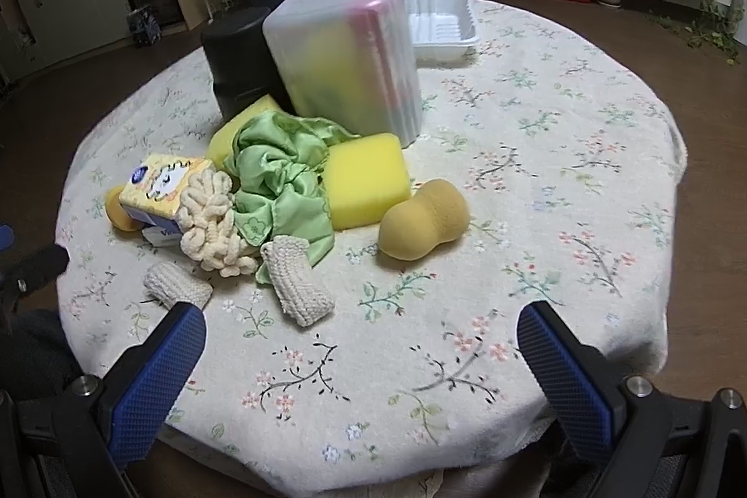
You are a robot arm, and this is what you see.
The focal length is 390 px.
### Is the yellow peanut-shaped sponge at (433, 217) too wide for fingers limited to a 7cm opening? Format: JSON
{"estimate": false}

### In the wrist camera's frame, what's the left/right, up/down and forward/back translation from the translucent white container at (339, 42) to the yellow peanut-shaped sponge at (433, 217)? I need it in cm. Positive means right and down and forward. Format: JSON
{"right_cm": 5.6, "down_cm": 11.9, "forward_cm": -3.6}

